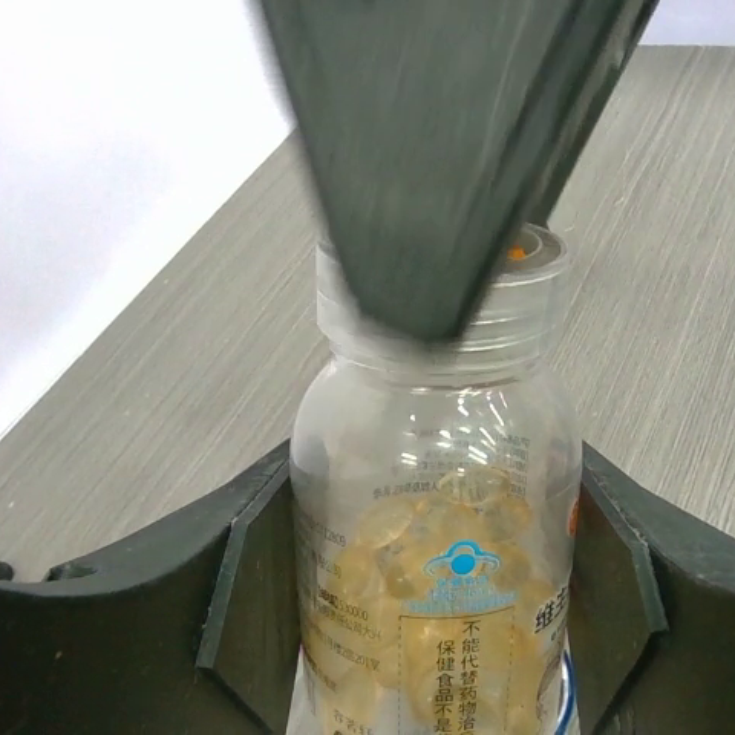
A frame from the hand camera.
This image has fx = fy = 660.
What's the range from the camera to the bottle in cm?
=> 9.7
